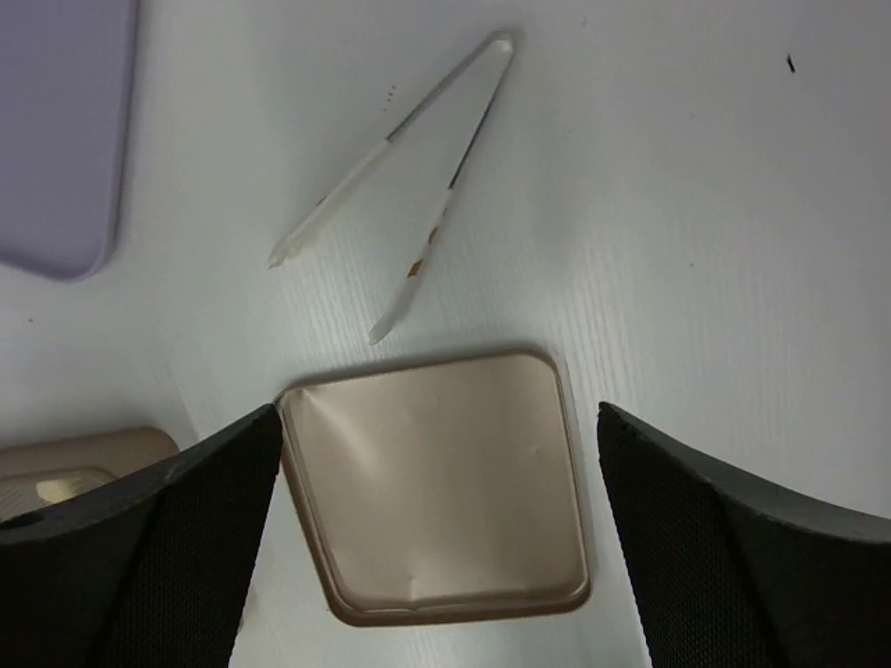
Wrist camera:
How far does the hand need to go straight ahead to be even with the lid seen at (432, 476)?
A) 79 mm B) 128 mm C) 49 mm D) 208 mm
A)
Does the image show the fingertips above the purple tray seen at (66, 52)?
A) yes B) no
B)
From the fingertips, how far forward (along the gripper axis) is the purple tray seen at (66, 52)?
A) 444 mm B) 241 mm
B)
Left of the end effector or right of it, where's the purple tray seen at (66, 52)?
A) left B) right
A)
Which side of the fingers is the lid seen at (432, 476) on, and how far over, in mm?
left: 4 mm
